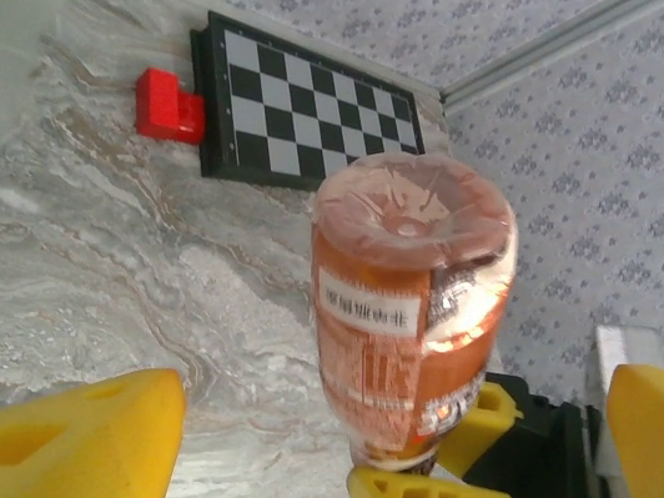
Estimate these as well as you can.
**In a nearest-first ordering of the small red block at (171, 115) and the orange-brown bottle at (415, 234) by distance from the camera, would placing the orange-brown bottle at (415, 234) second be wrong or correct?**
wrong

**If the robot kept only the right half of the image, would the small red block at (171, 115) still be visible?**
no

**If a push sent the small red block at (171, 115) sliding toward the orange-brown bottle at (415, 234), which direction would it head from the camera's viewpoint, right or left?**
right

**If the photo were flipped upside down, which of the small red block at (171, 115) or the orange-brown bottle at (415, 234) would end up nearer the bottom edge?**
the small red block

